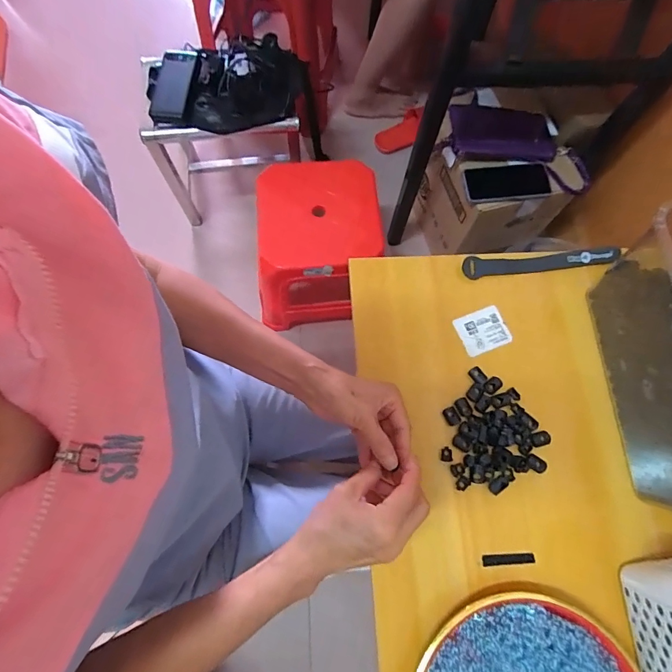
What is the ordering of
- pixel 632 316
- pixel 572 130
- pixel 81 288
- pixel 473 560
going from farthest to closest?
1. pixel 572 130
2. pixel 632 316
3. pixel 473 560
4. pixel 81 288

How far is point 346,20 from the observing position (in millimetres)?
1336

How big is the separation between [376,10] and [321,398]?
140.3 cm

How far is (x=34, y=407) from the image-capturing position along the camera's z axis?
0.193 meters

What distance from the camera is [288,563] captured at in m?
0.328

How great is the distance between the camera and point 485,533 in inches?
16.14

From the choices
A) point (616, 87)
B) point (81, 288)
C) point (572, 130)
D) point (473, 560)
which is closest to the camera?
point (81, 288)

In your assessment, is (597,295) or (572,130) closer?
(597,295)

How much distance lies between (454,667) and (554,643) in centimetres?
9.5

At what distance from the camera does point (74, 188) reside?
21.2 cm

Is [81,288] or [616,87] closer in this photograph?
[81,288]

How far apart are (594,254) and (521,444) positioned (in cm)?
26.1

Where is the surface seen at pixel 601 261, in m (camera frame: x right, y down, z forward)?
(0.334, -0.094, 0.501)

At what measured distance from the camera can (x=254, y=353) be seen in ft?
1.285

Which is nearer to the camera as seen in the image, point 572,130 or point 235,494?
point 235,494

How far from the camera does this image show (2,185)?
18.9cm

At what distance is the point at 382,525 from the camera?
1.039ft

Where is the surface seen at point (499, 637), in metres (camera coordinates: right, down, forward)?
(0.152, 0.280, 0.369)

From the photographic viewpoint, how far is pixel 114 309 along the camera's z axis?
23.6cm

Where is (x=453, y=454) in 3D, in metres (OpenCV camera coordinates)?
(0.127, 0.129, 0.430)

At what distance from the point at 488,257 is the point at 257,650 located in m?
0.885

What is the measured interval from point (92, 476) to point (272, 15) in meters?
1.480

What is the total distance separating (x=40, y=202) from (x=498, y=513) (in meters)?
0.461
